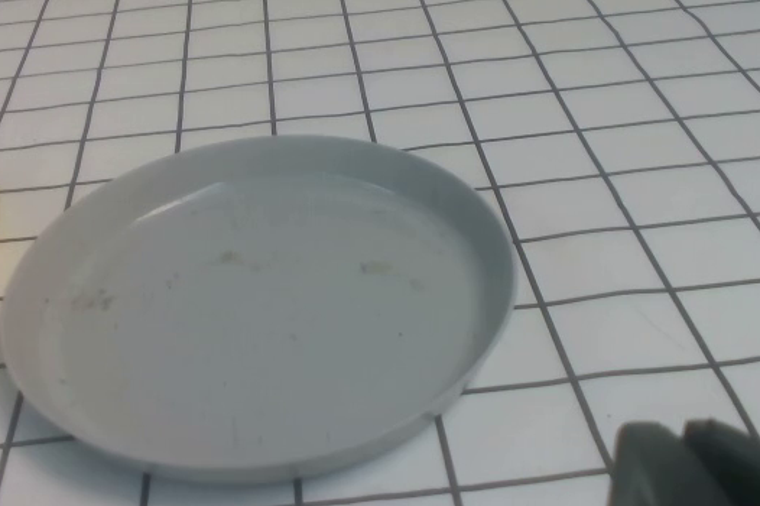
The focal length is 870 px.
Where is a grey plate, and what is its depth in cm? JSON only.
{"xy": [255, 310], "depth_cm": 33.9}
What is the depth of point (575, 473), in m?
0.273
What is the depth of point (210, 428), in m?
0.294
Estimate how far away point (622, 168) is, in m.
0.402
